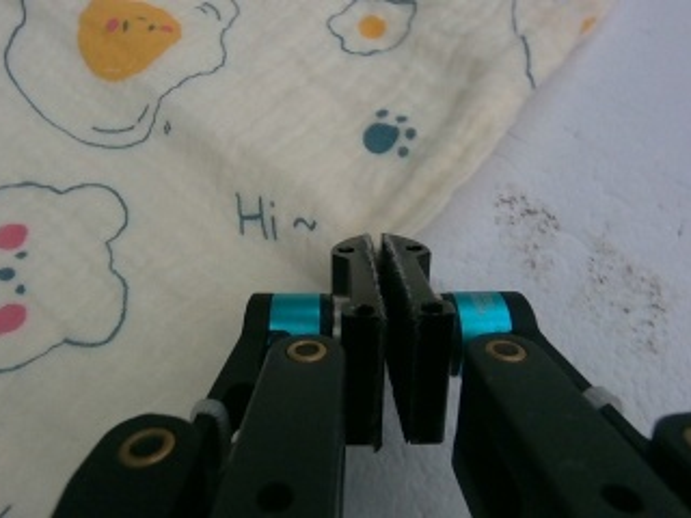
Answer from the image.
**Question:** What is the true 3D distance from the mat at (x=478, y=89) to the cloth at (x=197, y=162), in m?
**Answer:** 0.09 meters

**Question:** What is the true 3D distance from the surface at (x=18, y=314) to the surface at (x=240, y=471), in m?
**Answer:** 0.09 meters

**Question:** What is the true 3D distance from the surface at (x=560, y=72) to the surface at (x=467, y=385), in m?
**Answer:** 0.12 meters

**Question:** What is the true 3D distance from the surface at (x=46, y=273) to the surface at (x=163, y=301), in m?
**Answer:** 0.03 meters

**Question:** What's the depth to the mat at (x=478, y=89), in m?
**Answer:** 0.15 meters

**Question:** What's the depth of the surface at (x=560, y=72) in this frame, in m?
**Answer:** 0.15 meters

